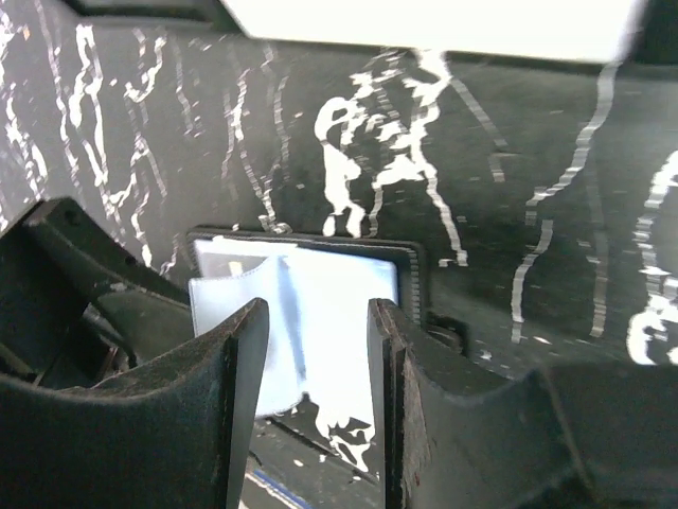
Which has the larger depth value, the point at 422,442 or the point at 548,320?
Probably the point at 548,320.
Which of the point at 338,297 and the point at 304,38 is the camera farther from?
That's the point at 338,297.
the depth at the point at 66,246?
It's roughly 177 mm from the lens.
How far does the camera sit from the point at 97,34?
Its depth is about 248 mm.
please estimate depth for the point at 286,241
Roughly 218 mm from the viewpoint.
dist the point at 422,442 to the point at 286,241?
approx 159 mm
How far would I have to move to get from the point at 97,34 to the point at 338,297 in a straight line?
About 215 mm apart.
